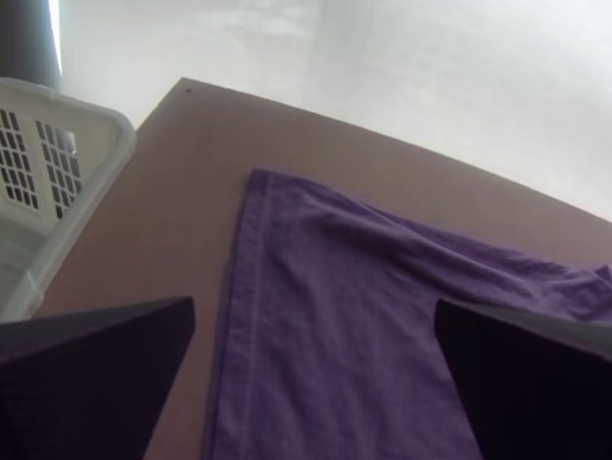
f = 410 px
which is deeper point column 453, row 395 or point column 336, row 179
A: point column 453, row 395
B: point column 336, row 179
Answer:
B
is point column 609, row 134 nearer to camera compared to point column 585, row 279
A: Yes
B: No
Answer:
B
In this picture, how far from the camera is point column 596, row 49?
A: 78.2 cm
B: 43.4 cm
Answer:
B
